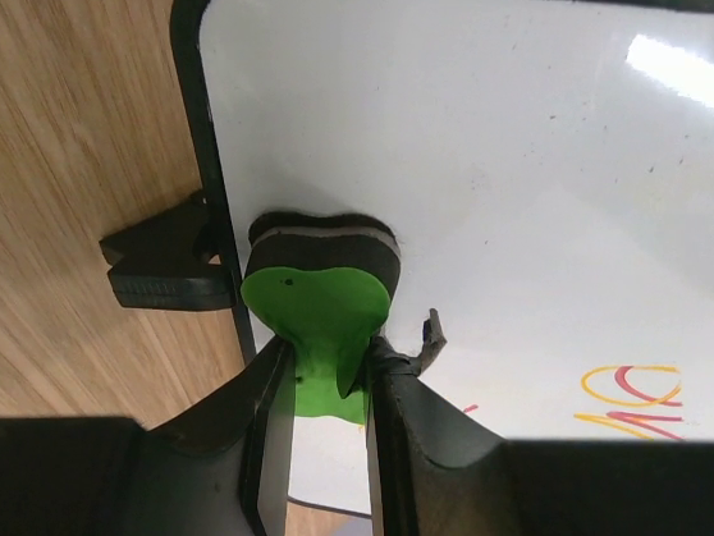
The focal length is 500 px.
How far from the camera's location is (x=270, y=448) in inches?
2.56

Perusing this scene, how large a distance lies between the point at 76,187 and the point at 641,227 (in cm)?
13.4

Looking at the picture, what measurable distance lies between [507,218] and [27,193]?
110mm

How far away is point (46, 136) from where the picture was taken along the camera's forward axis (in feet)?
0.350

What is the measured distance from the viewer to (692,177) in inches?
4.15

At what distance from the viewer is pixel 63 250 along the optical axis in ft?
0.415

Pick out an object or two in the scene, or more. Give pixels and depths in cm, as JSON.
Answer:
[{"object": "whiteboard", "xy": [502, 161], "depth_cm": 10.5}, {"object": "green eraser", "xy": [317, 308], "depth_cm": 11.9}]

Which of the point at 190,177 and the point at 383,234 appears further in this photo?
the point at 190,177

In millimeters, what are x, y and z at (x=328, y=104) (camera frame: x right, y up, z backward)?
(-6, 32, -98)

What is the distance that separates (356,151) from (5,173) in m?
0.076

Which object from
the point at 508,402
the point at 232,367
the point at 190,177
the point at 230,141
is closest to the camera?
the point at 230,141

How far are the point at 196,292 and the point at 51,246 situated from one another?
3.9 centimetres

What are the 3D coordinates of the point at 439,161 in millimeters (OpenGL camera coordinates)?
(17, 22, -107)

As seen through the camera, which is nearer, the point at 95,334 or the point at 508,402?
the point at 95,334

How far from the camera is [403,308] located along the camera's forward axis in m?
0.146

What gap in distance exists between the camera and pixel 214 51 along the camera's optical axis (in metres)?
0.090

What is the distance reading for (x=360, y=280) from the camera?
113 millimetres

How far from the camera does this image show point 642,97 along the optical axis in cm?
9.4
